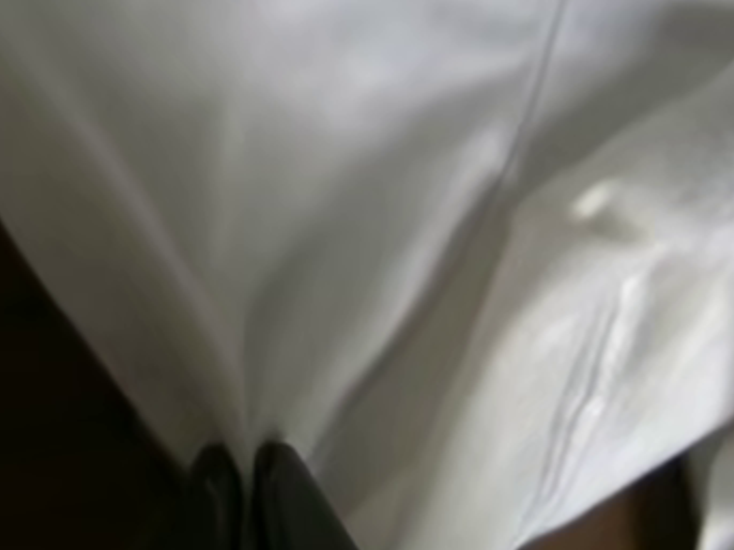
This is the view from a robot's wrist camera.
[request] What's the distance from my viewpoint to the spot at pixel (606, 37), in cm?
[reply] 15.8cm, roughly.
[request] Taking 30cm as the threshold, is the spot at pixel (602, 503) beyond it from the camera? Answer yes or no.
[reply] no
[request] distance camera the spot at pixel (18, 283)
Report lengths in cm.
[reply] Roughly 9.4cm from the viewpoint.
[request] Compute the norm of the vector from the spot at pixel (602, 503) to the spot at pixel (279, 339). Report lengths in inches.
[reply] Somewhere around 3.1in.
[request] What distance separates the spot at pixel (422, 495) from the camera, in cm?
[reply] 12.2cm from the camera.
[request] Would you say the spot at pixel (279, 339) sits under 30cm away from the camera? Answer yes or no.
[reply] yes
